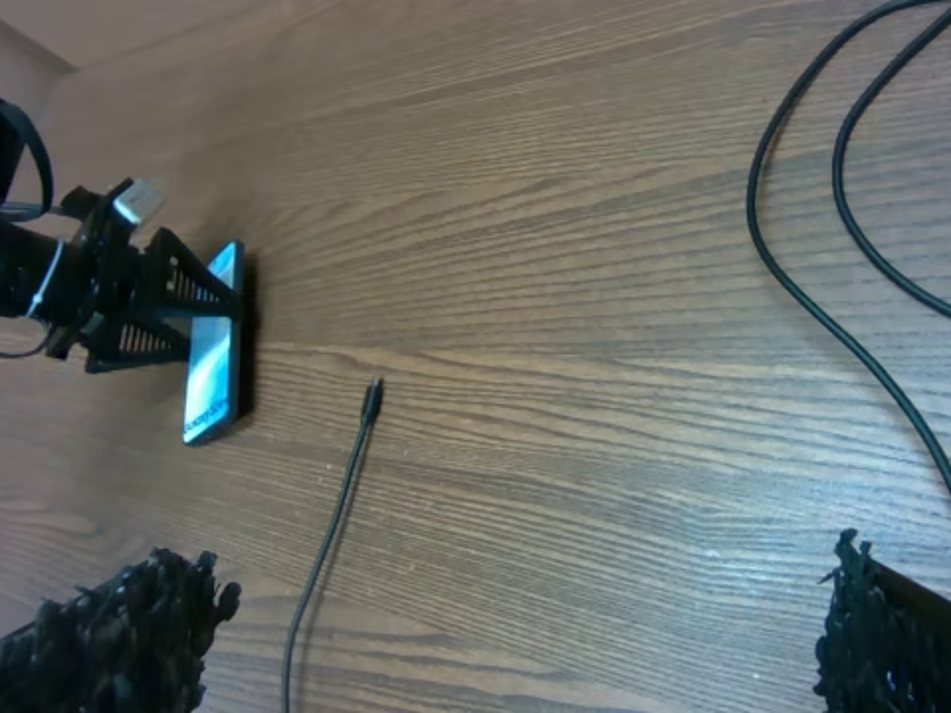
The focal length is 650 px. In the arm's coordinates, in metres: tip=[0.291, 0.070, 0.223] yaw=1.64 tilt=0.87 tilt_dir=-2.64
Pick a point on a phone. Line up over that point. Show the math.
Phone: pixel (211, 405)
Where the gripper would land: (754, 583)
Error right in the image ≈ -0.372 m
Error up in the image ≈ 0.121 m
Image right, in the arm's axes = (cos(yaw), sin(yaw)) = (cos(1.64), sin(1.64)) = (-0.069, 0.998)
Image up, in the arm's axes = (-sin(yaw), cos(yaw)) = (-0.998, -0.069)
Move = error right * image right + error up * image up = -0.372 * (-0.069, 0.998) + 0.121 * (-0.998, -0.069) = (-0.095, -0.380) m
New position = tip + move = (0.291, 0.070) + (-0.095, -0.380) = (0.196, -0.310) m
Distance to move = sqrt((-0.095)^2 + (-0.380)^2) = 0.392 m
Lined up before moving (within 0.02 m)? 0.392 >= 0.02, so no
